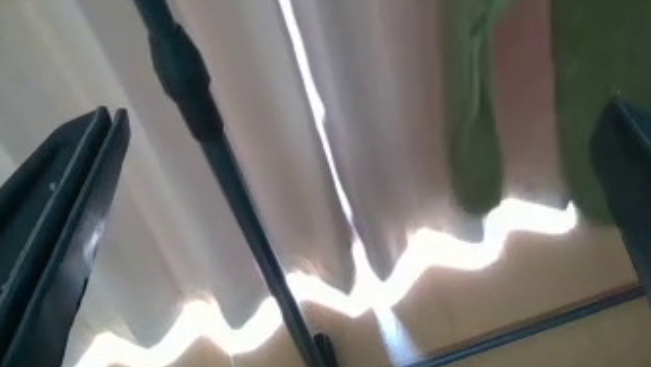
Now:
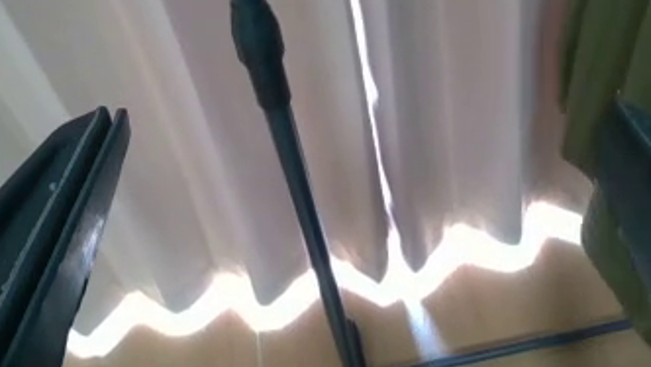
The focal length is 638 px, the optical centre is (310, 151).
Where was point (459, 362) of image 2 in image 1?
[434, 364]
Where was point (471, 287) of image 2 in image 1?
[440, 288]
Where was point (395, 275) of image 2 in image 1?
[363, 285]
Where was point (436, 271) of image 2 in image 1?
[404, 277]
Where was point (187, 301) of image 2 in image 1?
[157, 334]
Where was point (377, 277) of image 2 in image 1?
[345, 289]
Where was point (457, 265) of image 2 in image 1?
[424, 268]
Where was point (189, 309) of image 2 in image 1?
[160, 342]
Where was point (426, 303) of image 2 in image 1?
[396, 309]
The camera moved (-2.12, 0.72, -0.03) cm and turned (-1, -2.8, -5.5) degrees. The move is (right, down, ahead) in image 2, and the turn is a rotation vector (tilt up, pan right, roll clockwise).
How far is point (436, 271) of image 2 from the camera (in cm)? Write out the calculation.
Match in image 1: (404, 277)
Lens distortion: small
Without the rotation = (404, 277) rotated by (1, 2.8, 5.5) degrees = (424, 276)
Shift in x = 424 - 436 = -12 px
Pixels from centre = 424 - 310 = 114 px
Depth = (focal length × move right - pixels from centre × move ahead) / shift = (638 × (-2.12) - 114 × (-0.03)) / (-12) = (-1352.56 - (-3.42)) / (-12) = -1349.14 / (-12) = 112.4 cm
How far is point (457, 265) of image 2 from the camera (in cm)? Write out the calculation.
Match in image 1: (424, 268)
Lens distortion: small
Without the rotation = (424, 268) rotated by (1, 2.8, 5.5) degrees = (445, 270)
Shift in x = 445 - 457 = -12 px
Pixels from centre = 445 - 310 = 135 px
Depth = (focal length × move right - pixels from centre × move ahead) / shift = (638 × (-2.12) - 135 × (-0.03)) / (-12) = (-1352.56 - (-4.05)) / (-12) = -1348.51 / (-12) = 112.4 cm
